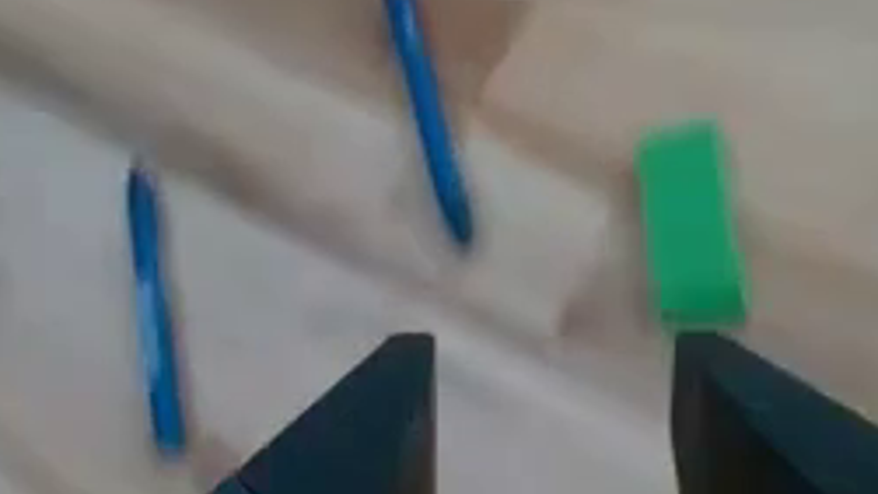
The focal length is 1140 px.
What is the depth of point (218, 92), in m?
0.346
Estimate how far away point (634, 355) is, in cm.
26.8
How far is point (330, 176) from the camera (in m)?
0.319
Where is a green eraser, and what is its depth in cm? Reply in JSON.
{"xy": [690, 225], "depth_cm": 26.8}
